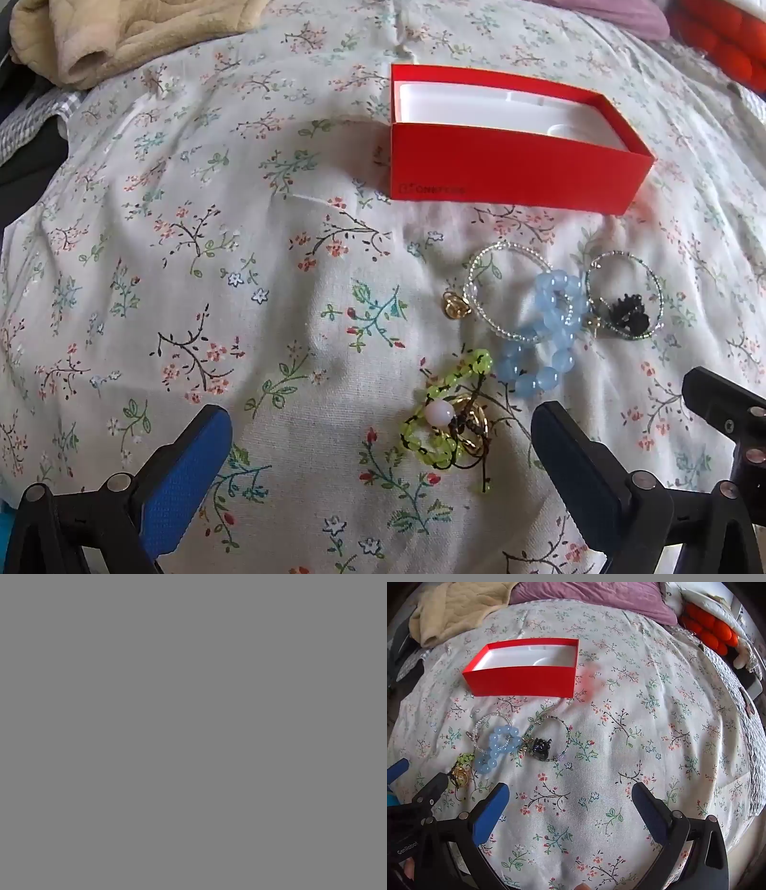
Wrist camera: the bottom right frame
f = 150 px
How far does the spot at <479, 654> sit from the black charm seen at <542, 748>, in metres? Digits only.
0.209
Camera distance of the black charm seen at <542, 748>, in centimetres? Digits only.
17.2
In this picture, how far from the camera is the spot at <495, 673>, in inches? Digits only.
6.6
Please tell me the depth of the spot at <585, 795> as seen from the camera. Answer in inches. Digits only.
6.1
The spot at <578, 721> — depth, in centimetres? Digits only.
19.4
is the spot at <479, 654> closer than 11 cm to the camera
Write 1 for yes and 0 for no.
0
